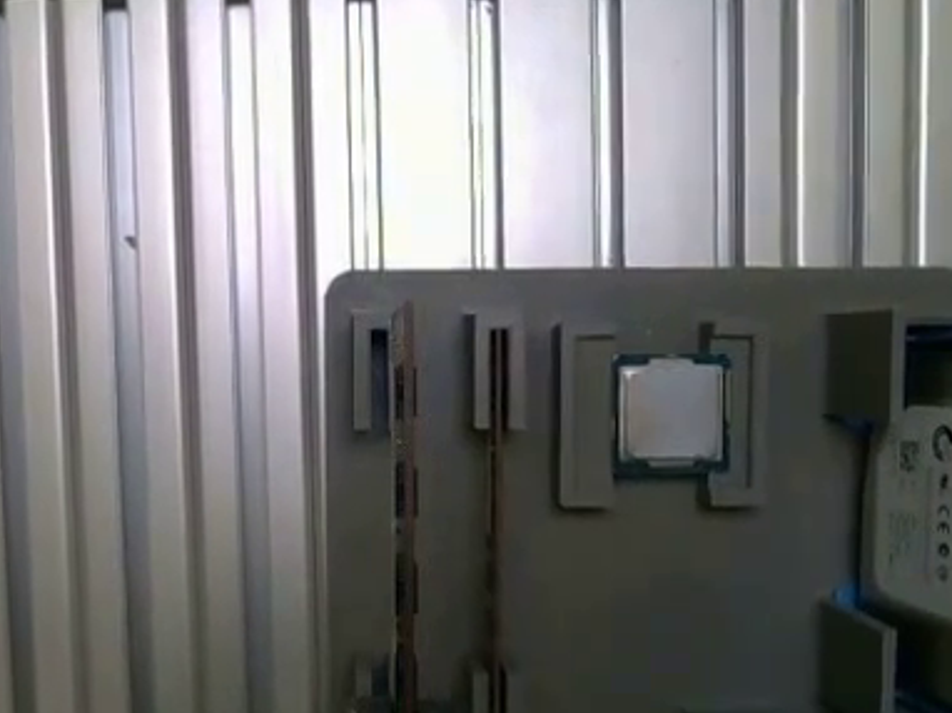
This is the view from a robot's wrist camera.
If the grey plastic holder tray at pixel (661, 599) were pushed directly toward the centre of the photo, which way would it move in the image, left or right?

left

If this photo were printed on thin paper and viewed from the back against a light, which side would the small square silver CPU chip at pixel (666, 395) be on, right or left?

left

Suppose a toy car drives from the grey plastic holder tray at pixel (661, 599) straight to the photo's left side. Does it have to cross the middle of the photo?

yes

